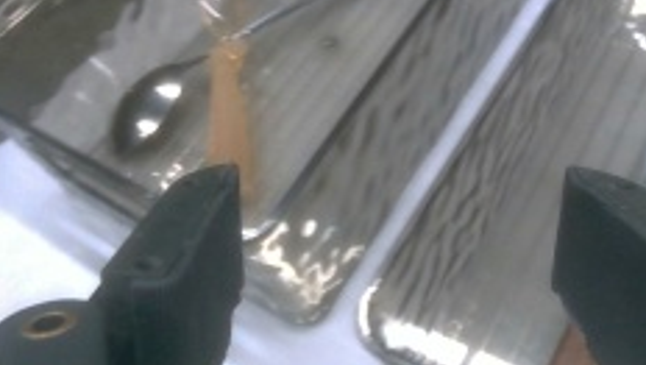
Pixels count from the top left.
**Question:** Distance between the spoon at pixel (151, 107) and point (360, 143) please
I need it in centimeters.
**Answer:** 13.8 centimeters.

**Question:** Who's farther from the camera here, point (625, 188) or the spoon at pixel (151, 107)?
**Answer:** The spoon at pixel (151, 107).

**Question:** How much distance lies between point (616, 68) and point (366, 57), point to point? I need it in centimeters.
**Answer:** 11.4 centimeters.

**Question:** Ranking point (366, 57) and point (547, 73) by distance from the camera, which comes out farther?
**Answer:** Point (366, 57).

**Question:** Depth estimate for point (616, 68), please. I need it in centimeters.
**Answer:** 26.1 centimeters.

**Question:** Range to point (449, 232)? I need it in centimeters.
**Answer:** 18.6 centimeters.

**Question:** Camera-to-point (616, 313) range? I need it in centimeters.
**Answer:** 8.3 centimeters.

